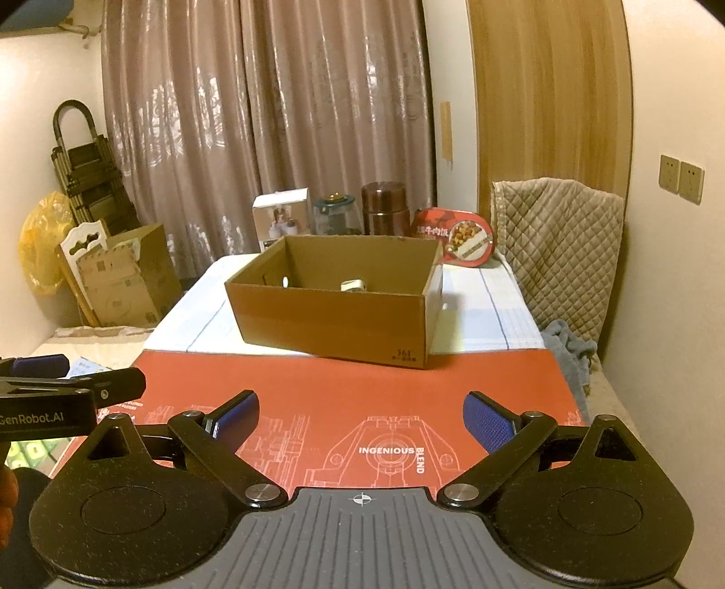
Q: What's the distance from my viewpoint to the point at 523,43? No need to be exact.
A: roughly 0.58m
Q: Say which is more distant from the camera: the point at 575,86 or the point at 228,125.
A: the point at 228,125
Q: How far into the scene is the point at 145,403, counting from the camera? No need to be exact.
A: roughly 0.49m
Q: So how far away from us is the point at 382,379 in this picture? No need to be exact.
A: roughly 0.51m
